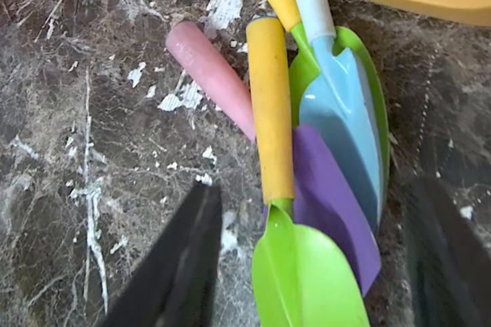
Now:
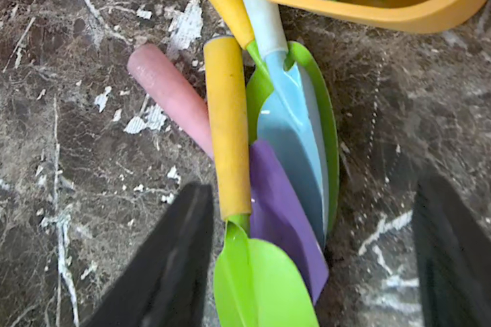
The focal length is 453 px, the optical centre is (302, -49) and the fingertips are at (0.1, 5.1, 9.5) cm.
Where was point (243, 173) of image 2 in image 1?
[286, 158]
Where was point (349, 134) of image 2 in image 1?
[398, 125]
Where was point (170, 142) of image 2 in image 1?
[206, 122]
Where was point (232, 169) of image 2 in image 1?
[276, 152]
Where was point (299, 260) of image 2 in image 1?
[348, 249]
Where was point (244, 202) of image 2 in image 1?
[288, 187]
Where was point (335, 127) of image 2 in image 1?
[386, 118]
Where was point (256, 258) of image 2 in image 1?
[300, 244]
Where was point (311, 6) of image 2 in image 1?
out of view
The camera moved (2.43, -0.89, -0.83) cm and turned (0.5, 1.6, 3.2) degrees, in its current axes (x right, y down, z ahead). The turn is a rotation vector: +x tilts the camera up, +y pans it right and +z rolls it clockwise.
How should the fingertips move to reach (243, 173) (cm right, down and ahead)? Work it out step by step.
Same point in image 1: (286, 158)
Lens distortion: small
Without the rotation = (286, 158) rotated by (-0.5, -1.6, -3.2) degrees = (285, 164)
Parallax in x = 285 - 243 = 42 px
Pixels from centre = 285 - 302 = -17 px
Depth = (focal length · move right - pixels from centre · move ahead) / parallax = (453 · 2.43 - (-17) · (-0.83)) / 42 = (1100.79 - 14.11) / 42 = 1086.68 / 42 = 25.9 cm
Right of the camera ≈ -3.4 cm
Down from the camera ≈ 11.9 cm
Offset = (right, down, depth) - fingertips = (-3.4, 11.9, 25.9) - (0.1, 5.1, 9.5) = (-3.5, 6.8, 16.4) cm
Is that point where the fingertips would close? no
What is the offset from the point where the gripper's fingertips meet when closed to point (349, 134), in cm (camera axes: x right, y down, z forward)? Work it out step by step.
Same point in image 1: (398, 125)
Lens distortion: small
Without the rotation = (398, 125) rotated by (-0.5, -1.6, -3.2) degrees = (395, 123)
Parallax in x = 395 - 349 = 46 px
Pixels from centre = 395 - 302 = 93 px
Depth = (focal length · move right - pixels from centre · move ahead) / parallax = (453 · 2.43 - 93 · (-0.83)) / 46 = (1100.79 - (-77.19)) / 46 = 1177.98 / 46 = 25.6 cm
Right of the camera ≈ 2.7 cm
Down from the camera ≈ 9.7 cm
Offset = (right, down, depth) - fingertips = (2.7, 9.7, 25.6) - (0.1, 5.1, 9.5) = (2.6, 4.6, 16.1) cm
Is that point where the fingertips would close? no
